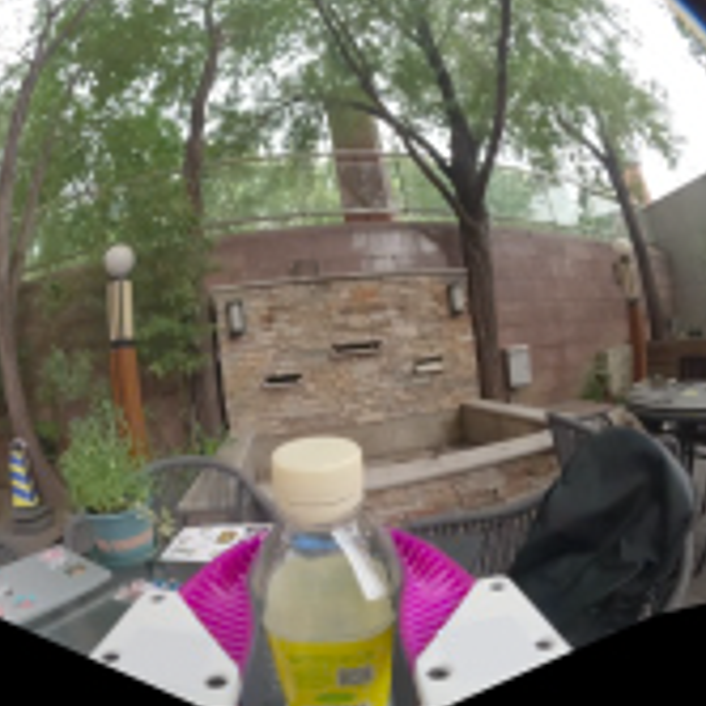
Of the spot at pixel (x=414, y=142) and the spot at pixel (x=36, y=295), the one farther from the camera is the spot at pixel (x=414, y=142).
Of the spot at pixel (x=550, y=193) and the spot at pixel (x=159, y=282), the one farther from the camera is the spot at pixel (x=550, y=193).
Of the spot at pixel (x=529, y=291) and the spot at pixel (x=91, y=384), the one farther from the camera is the spot at pixel (x=529, y=291).
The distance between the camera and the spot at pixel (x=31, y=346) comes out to 2.5 meters.
